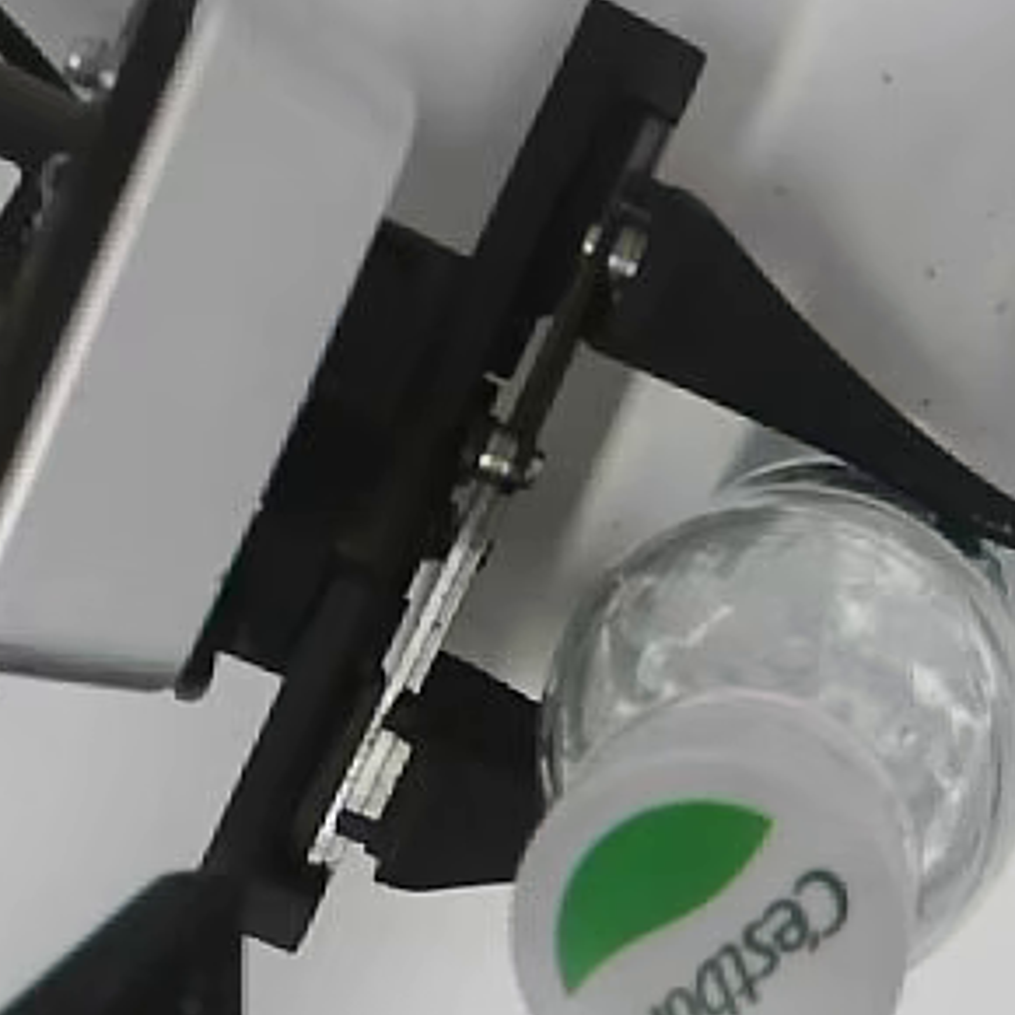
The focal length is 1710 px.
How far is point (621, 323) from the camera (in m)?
0.237
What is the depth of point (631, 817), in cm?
12.8
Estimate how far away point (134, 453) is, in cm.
16.5
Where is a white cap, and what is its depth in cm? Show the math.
Pixel: (719, 890)
Endpoints: (516, 911), (911, 911)
Apparent size = 911 − 516 = 395 px
Physical size ≈ 3.0 cm
Distance = focal length × physical size ÷ apparent size = 1710 × 3.0 ÷ 395 = 13.0 cm
